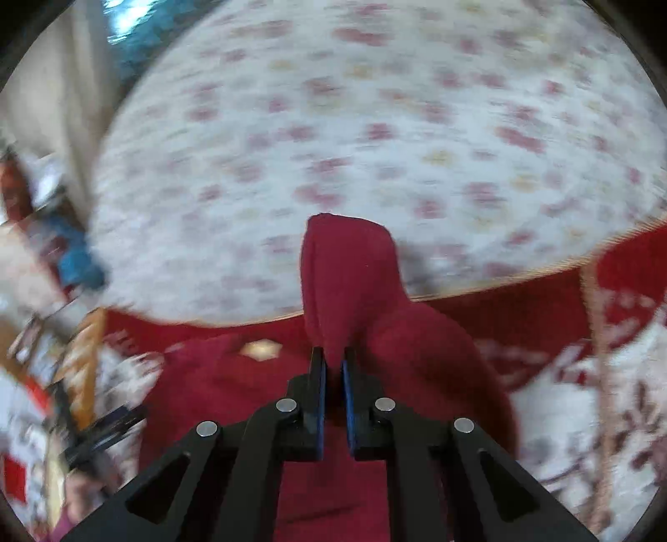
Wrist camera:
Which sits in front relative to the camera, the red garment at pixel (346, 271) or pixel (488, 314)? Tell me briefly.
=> Closer: the red garment at pixel (346, 271)
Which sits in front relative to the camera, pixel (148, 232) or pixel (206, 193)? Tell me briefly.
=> Closer: pixel (206, 193)
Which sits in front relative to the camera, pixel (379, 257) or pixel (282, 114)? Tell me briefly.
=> Closer: pixel (379, 257)
